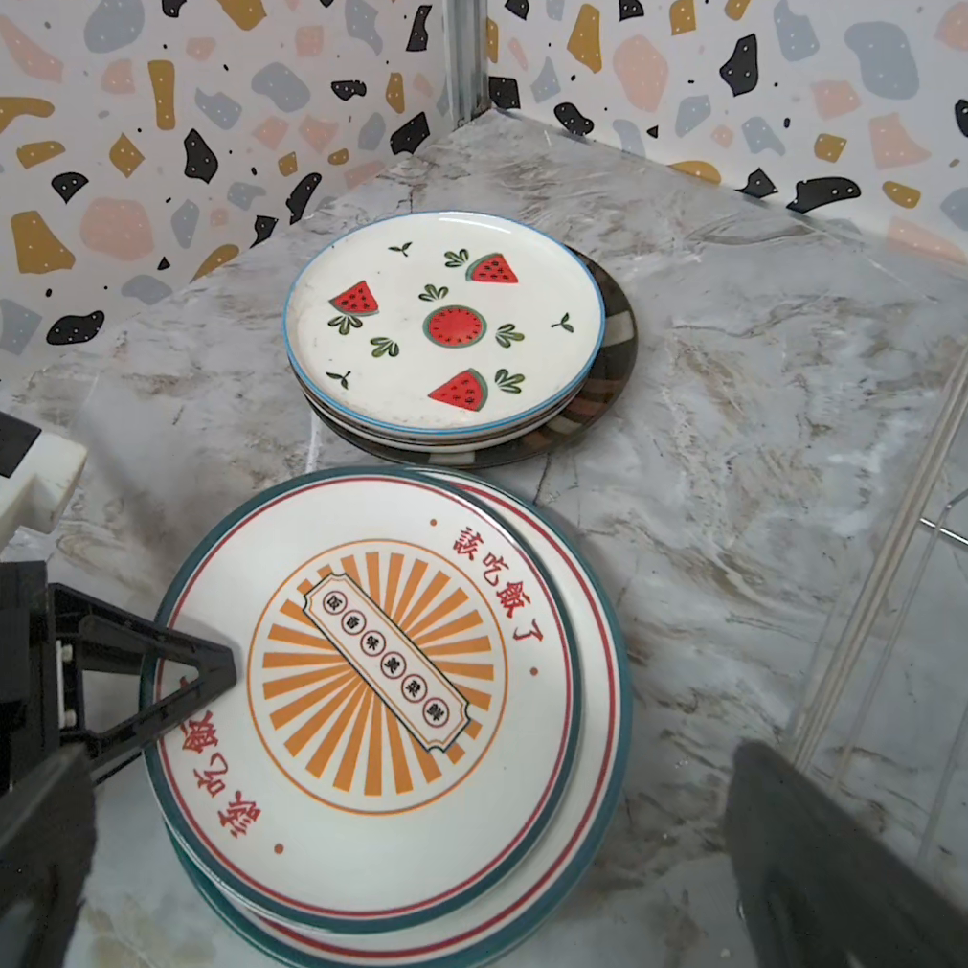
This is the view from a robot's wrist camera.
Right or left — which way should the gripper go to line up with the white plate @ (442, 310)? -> right
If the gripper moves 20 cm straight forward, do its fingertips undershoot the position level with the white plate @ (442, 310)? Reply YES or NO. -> YES
